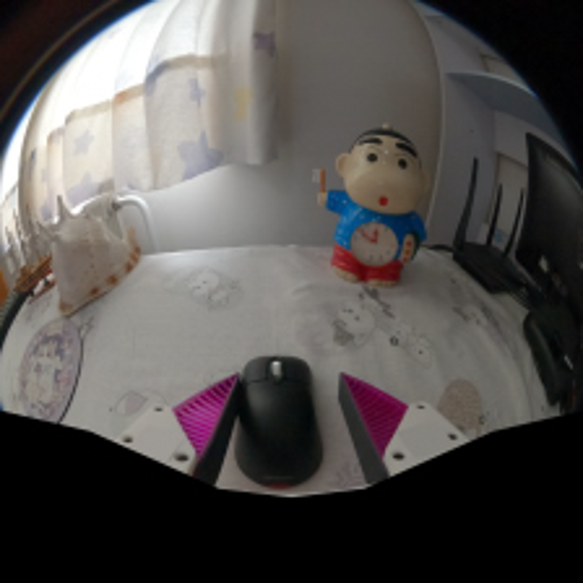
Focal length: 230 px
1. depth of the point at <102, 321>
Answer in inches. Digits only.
9.5
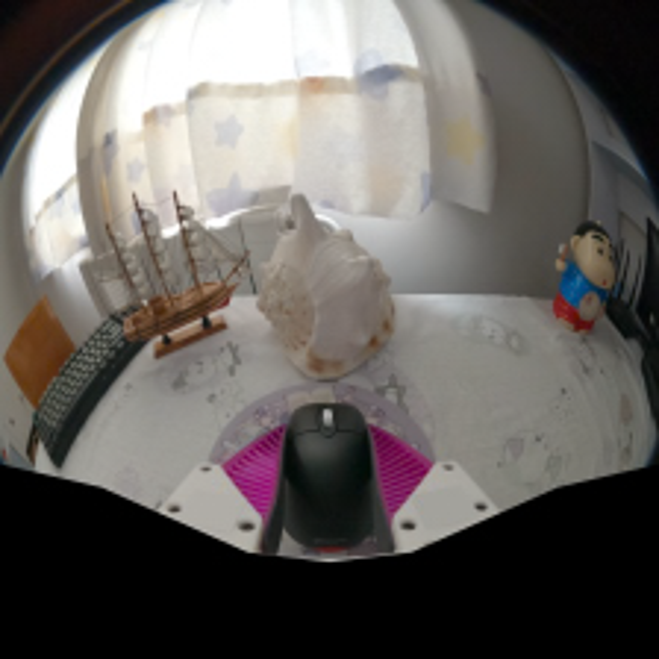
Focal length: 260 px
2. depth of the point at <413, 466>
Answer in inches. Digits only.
3.9
